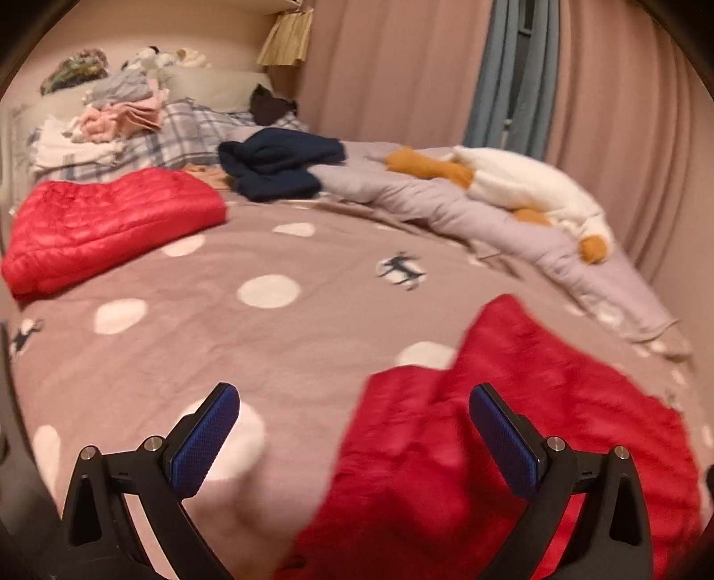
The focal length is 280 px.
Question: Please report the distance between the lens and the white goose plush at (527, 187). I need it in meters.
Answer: 0.559 m

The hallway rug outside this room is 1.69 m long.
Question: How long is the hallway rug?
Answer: The hallway rug is 1.69 m long.

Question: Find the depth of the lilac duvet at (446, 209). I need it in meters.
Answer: 0.499 m

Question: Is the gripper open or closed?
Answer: It is open.

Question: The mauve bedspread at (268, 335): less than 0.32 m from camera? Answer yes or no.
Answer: yes

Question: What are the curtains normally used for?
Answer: They are used to cover a window to block light and give privacy.

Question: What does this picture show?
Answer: A gripper is held over a bed with a polka-dot cover, where red quilted items, other clothes, a pale duvet and a white and orange plush toy are lying in front of closed curtains.

